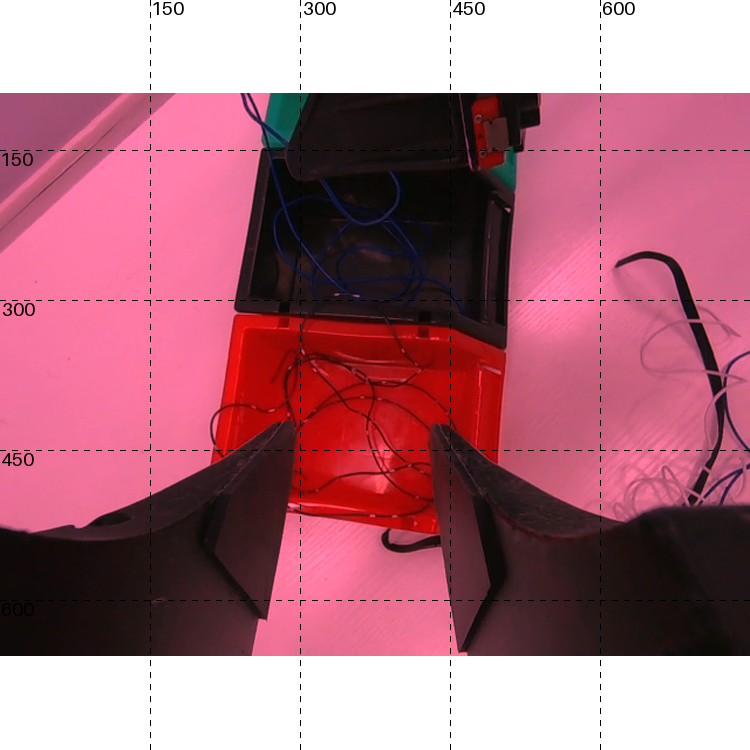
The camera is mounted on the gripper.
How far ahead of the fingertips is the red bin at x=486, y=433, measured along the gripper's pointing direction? Roughly 8.2 centimeters.
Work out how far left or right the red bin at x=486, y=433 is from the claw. Right: 7.8 centimeters.
